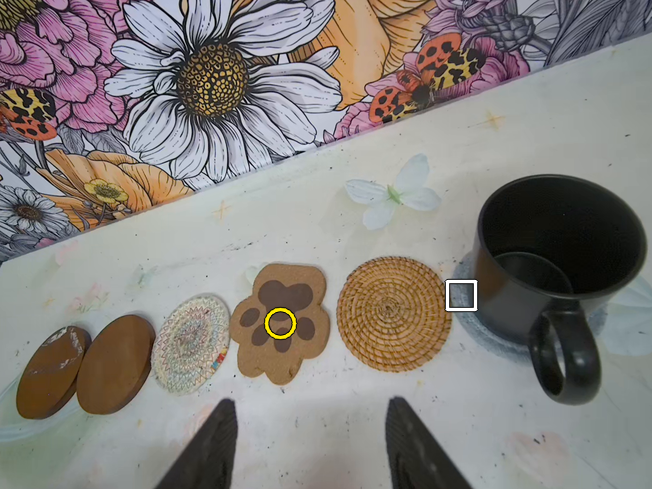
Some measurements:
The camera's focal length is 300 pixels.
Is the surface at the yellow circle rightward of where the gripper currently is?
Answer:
No
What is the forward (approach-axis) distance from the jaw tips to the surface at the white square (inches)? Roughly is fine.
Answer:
~6 in
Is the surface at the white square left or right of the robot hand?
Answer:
Right
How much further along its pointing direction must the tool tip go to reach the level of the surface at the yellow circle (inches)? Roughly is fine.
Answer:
~7 in
